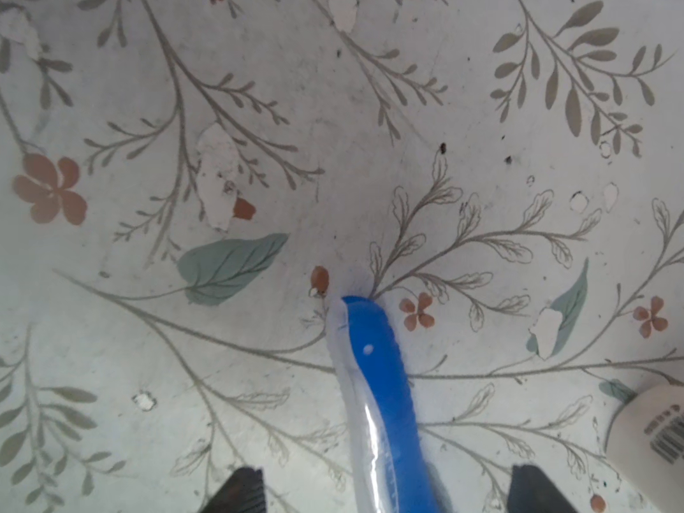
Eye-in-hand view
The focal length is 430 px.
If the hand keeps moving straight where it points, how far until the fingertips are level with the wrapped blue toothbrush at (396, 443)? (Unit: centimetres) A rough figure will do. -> 3 centimetres
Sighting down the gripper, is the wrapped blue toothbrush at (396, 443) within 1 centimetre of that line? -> no
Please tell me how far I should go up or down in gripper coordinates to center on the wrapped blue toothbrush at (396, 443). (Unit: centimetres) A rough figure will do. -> 2 centimetres down
